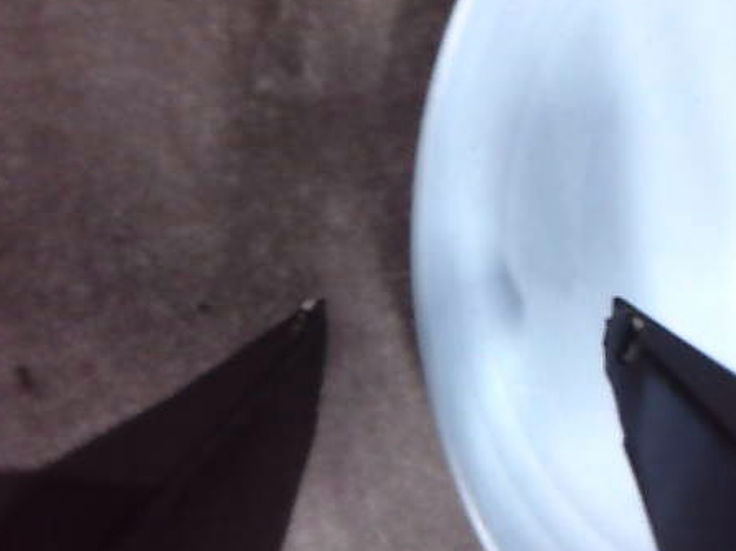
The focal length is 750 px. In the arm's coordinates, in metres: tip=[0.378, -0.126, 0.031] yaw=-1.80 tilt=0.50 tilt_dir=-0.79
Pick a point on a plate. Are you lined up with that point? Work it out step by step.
Plate: pixel (718, 108)
Going straight down, the gripper lands at: (449, 340)
Error right in the image ≈ 0.059 m
Error up in the image ≈ 0.046 m
Image right, in the arm's axes = (cos(yaw), sin(yaw)) = (cos(-1.80), sin(-1.80)) = (-0.227, -0.974)
Image up, in the arm's axes = (-sin(yaw), cos(yaw)) = (0.974, -0.227)
Move = error right × image right + error up × image up = 0.059 × (-0.227, -0.974) + 0.046 × (0.974, -0.227) = (0.031, -0.068) m
Target = tip + move = (0.378, -0.126) + (0.031, -0.068) = (0.409, -0.194) m
Length of the move = √(0.031² + (-0.068)²) = 0.075 m
Lined up (within 0.02 m)? 0.075 ≥ 0.02, so no
